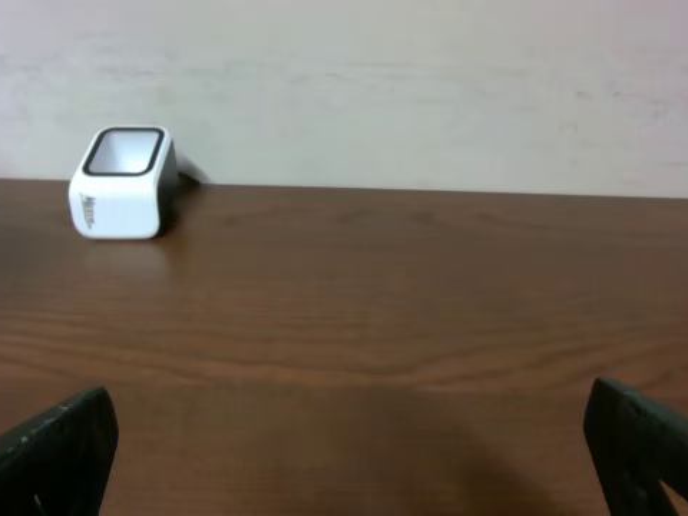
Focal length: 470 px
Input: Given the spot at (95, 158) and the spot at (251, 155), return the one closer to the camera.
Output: The spot at (95, 158).
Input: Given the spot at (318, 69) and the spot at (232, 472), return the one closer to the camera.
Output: The spot at (232, 472).
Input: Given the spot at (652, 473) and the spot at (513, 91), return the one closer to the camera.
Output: The spot at (652, 473).
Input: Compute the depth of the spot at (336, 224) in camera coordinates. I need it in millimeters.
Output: 529 mm.
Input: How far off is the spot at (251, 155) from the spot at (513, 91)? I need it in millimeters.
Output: 328 mm.
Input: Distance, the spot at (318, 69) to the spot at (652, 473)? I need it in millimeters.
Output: 529 mm.
